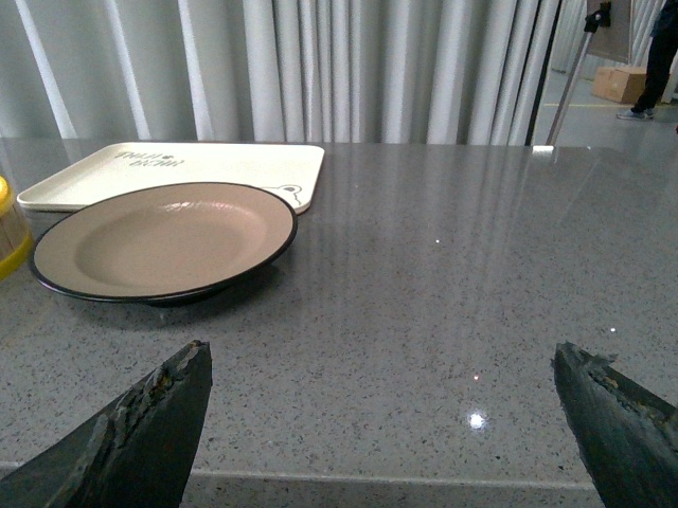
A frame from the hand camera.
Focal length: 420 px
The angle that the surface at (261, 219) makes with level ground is 30°.
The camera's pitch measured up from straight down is 60°.
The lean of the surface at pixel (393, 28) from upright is 3°.
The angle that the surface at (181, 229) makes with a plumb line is 79°.
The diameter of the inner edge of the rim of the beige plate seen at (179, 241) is 0.202 m.
